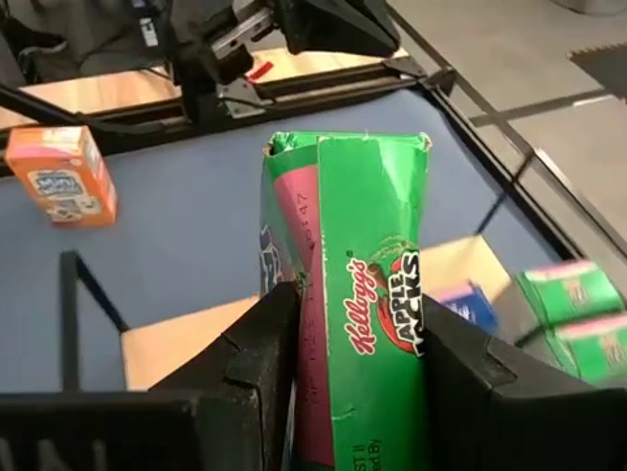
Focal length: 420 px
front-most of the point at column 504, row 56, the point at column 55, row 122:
The point at column 55, row 122.
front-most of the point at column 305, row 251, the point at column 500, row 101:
The point at column 305, row 251.
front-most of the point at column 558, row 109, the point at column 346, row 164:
The point at column 346, row 164.
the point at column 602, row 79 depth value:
2.29 metres.
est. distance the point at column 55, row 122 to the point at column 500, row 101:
2.09 metres.
